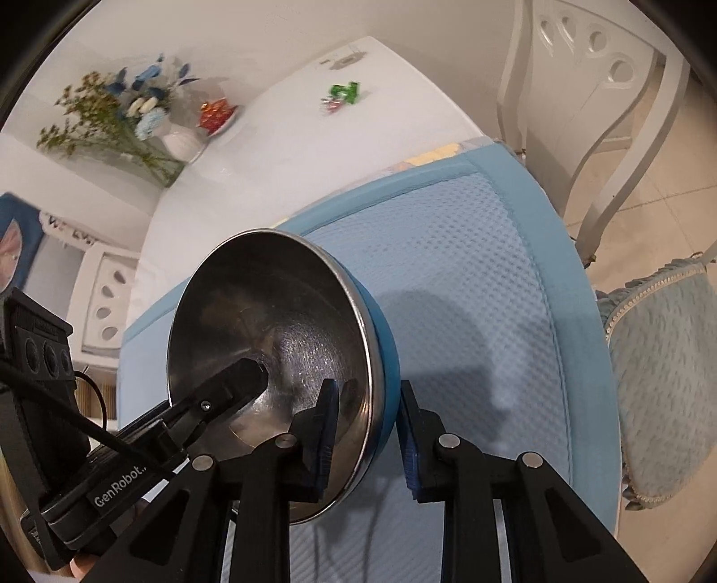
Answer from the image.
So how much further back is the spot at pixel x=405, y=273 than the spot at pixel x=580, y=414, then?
76 millimeters
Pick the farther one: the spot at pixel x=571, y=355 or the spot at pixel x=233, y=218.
the spot at pixel x=233, y=218
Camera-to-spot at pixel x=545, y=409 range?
126 millimeters
